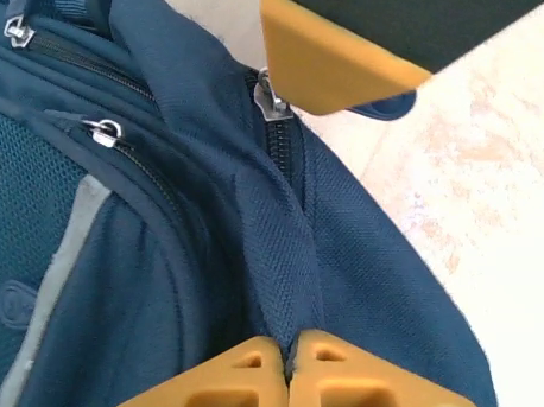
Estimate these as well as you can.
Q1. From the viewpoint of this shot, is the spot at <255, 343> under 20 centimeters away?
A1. Yes.

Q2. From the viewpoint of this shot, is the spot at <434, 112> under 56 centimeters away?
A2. Yes.

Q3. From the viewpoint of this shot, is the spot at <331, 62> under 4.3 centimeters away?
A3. No.

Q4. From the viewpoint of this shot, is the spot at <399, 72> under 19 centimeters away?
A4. Yes.

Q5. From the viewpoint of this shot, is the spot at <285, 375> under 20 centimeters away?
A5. Yes.

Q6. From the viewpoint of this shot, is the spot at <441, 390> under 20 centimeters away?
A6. Yes.

